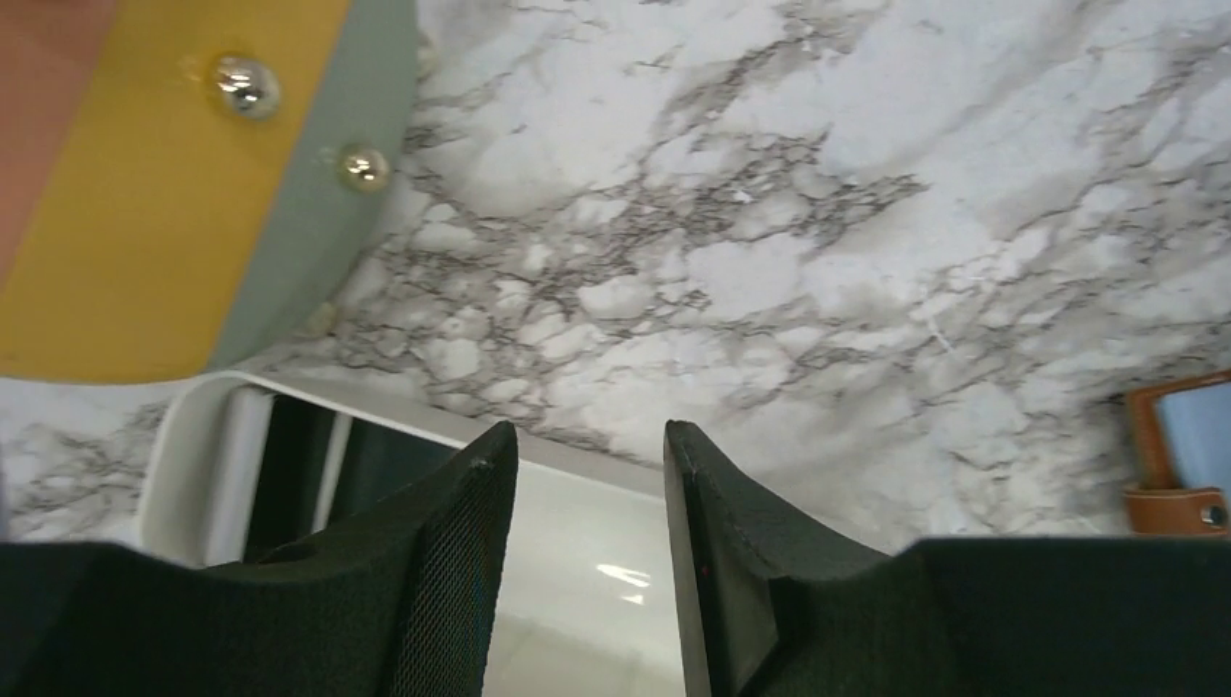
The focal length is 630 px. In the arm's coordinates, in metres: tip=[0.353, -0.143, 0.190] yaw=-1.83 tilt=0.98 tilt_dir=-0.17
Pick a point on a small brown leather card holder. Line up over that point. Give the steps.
Small brown leather card holder: at (1173, 508)
Where the gripper would land: (650, 426)
Gap right in the image ≈ 0.218 m
Gap up in the image ≈ -0.034 m
Image right, in the arm's axes = (cos(yaw), sin(yaw)) = (cos(-1.83), sin(-1.83)) = (-0.256, -0.967)
Image up, in the arm's axes = (-sin(yaw), cos(yaw)) = (0.967, -0.256)
Move = gap right · image right + gap up · image up = 0.218 · (-0.256, -0.967) + (-0.034) · (0.967, -0.256) = (-0.089, -0.202) m
Target = tip + move = (0.353, -0.143) + (-0.089, -0.202) = (0.264, -0.345) m
Distance to move = √((-0.089)² + (-0.202)²) = 0.221 m
Lined up before the move (within 0.02 m)? 0.221 ≥ 0.02, so no
